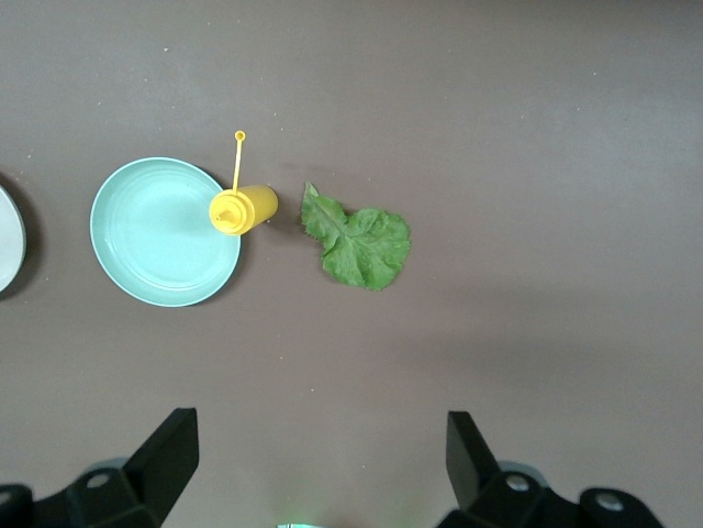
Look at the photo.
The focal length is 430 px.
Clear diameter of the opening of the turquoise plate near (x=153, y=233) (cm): 18.1
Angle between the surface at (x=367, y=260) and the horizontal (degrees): 8
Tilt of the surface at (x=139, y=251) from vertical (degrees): 86
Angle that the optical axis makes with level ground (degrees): 78
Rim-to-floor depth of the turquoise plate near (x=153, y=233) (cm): 1.8
